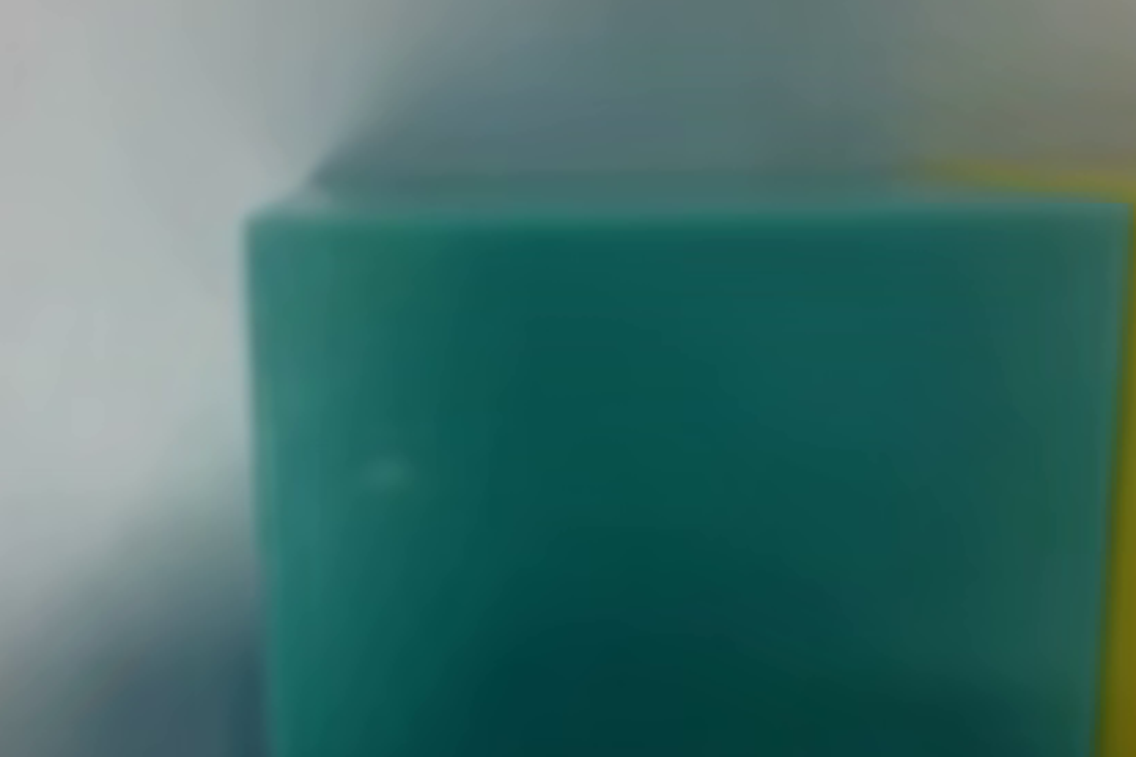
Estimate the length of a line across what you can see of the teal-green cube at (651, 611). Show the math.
Actual size ≈ 4.1 cm
Endpoints: (267, 611), (1101, 611)
Size in pixels = 1101 - 267 = 834 px
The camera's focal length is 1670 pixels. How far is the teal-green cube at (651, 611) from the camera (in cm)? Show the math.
Depth = focal length * actual size / size in pixels = 1670 * 4.1 / 834 = 8.2 cm
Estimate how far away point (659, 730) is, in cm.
8.1
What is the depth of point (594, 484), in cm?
7.8
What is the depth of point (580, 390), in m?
0.08
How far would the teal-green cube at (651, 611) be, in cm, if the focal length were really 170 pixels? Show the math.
Depth = focal length * actual size / size in pixels = 170 * 4.1 / 834 = 0.8 cm
